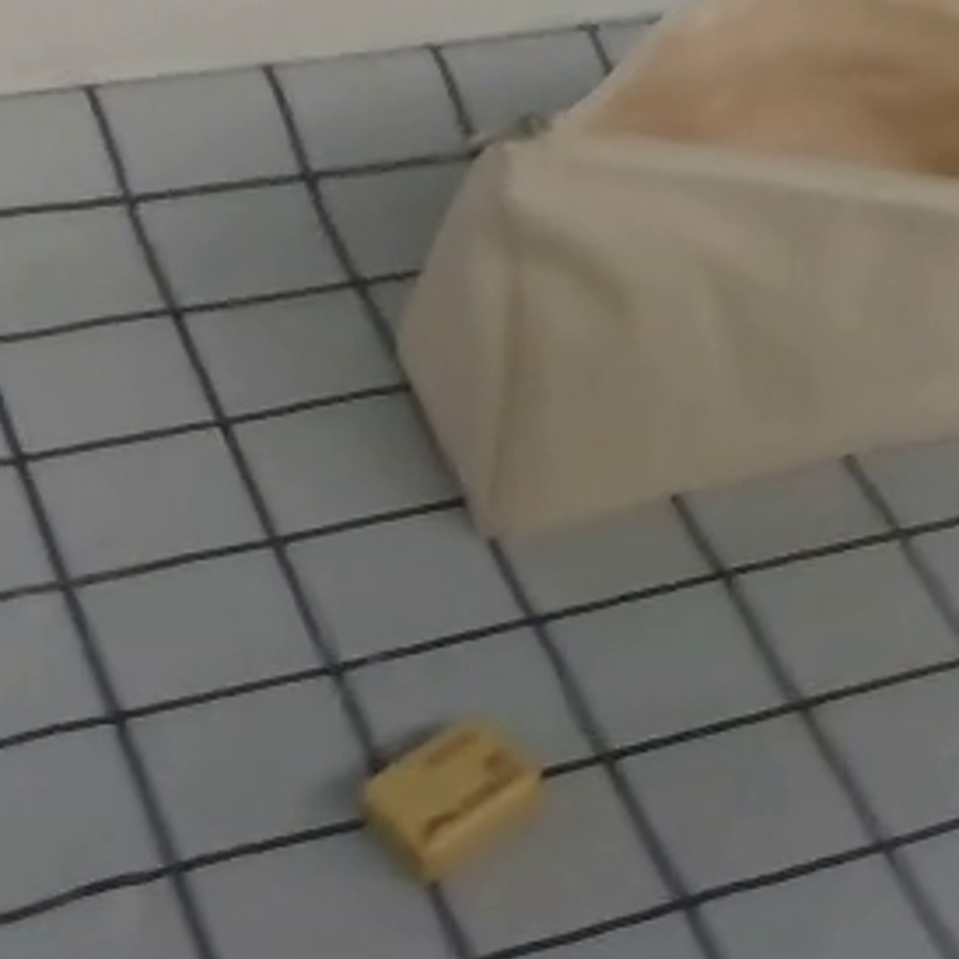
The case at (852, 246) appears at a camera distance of 46.4 cm.
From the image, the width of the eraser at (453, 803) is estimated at 2.7 cm.
